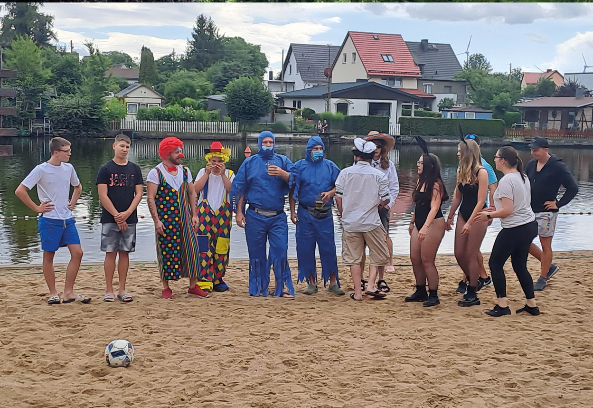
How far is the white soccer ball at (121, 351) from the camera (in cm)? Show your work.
Edges: (104, 353), (134, 353)
Physical span ≈ 23.4 cm
Span in pixels = 134 - 104 = 30 px
Focal length ≈ 660 px
Distance = focal length × physical span / span in pixels = 660 × 23.4 / 30 = 514.8 cm
